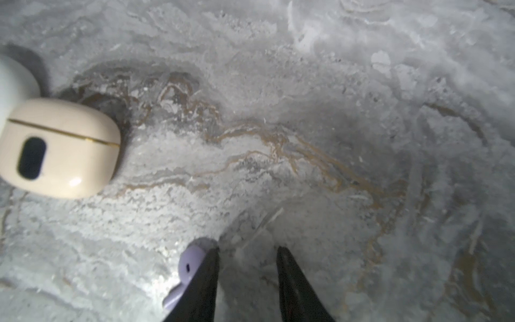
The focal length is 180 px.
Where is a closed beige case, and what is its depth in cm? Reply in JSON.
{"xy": [59, 147], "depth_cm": 8.3}
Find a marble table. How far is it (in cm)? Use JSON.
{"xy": [306, 111], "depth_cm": 10.6}
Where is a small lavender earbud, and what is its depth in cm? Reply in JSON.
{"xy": [189, 266], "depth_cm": 9.3}
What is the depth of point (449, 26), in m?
0.109
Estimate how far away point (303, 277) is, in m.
0.072
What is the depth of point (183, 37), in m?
0.113
